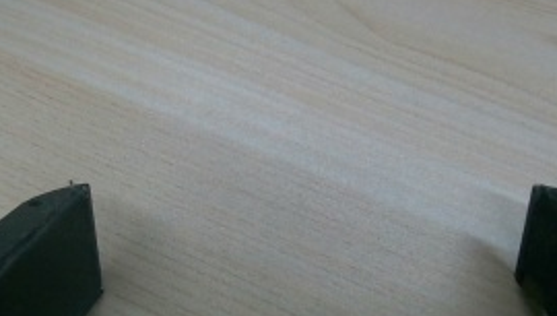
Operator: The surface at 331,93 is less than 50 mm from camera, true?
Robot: No.
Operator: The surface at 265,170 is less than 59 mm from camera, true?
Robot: No.
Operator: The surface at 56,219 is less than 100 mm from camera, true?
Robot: Yes.
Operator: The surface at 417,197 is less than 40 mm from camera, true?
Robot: No.
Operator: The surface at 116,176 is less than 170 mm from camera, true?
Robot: Yes.
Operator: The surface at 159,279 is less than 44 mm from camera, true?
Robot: No.
